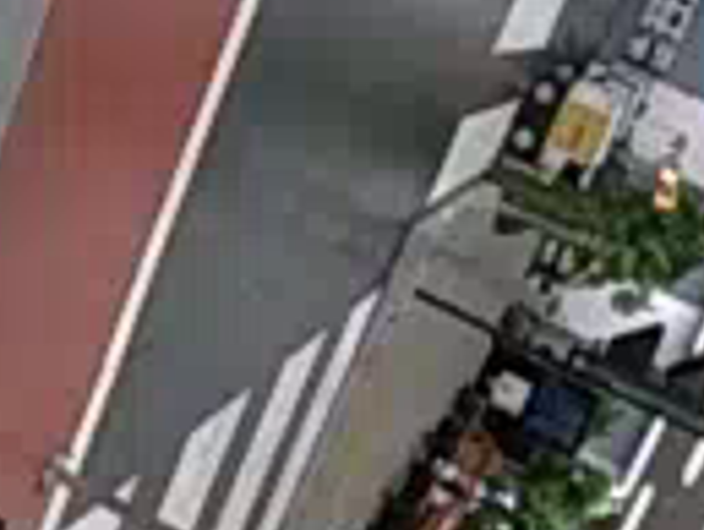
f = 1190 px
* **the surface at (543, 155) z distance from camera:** 874.0cm
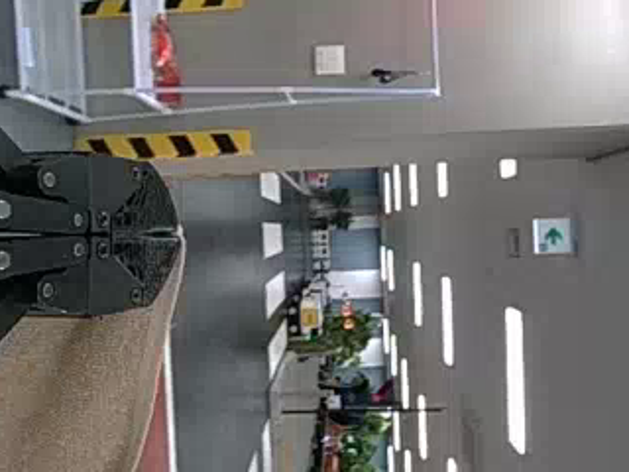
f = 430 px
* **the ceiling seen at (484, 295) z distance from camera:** 453.5cm
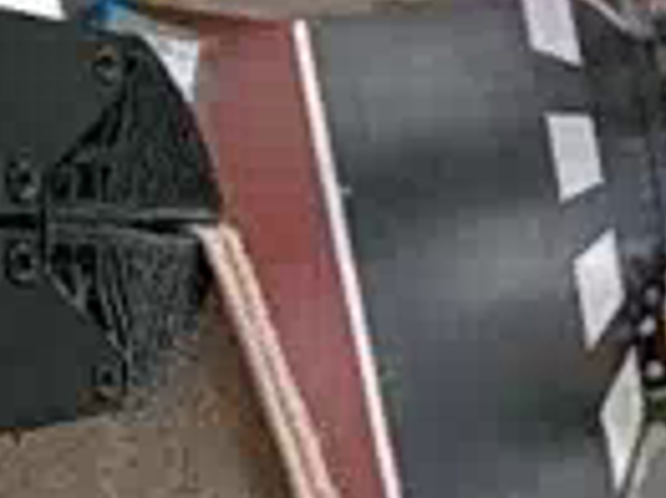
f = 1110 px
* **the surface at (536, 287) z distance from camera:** 560.0cm
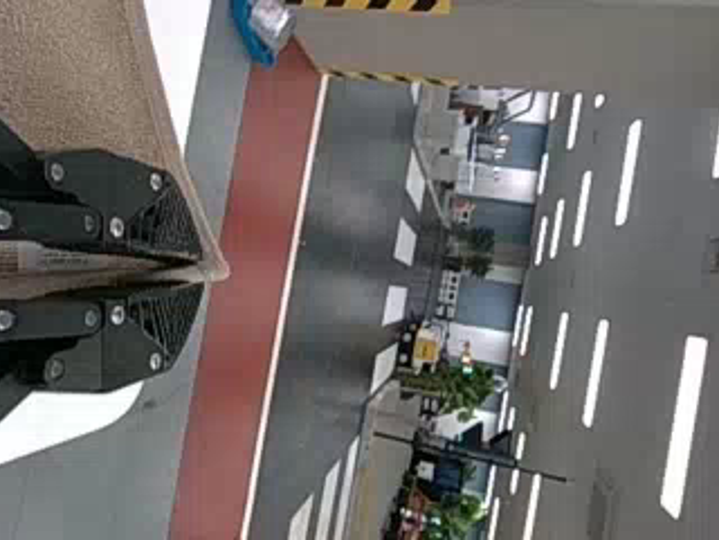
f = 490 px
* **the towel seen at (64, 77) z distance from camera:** 29.0cm
